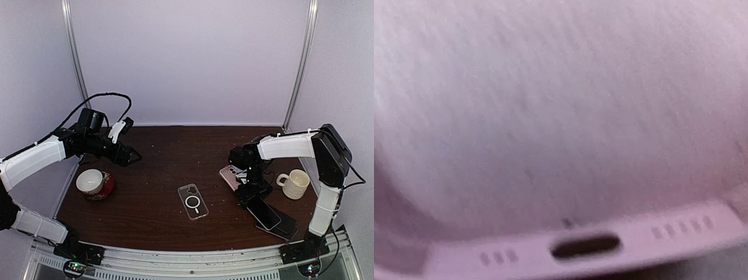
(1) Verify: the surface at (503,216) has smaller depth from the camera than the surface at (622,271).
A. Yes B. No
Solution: A. Yes
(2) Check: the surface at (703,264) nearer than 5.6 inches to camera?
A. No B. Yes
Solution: B. Yes
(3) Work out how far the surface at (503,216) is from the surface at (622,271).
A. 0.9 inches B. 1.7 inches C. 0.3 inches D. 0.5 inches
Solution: B. 1.7 inches
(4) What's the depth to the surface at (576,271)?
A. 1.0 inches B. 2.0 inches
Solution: B. 2.0 inches
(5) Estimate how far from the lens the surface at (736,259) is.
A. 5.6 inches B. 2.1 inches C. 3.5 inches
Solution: C. 3.5 inches
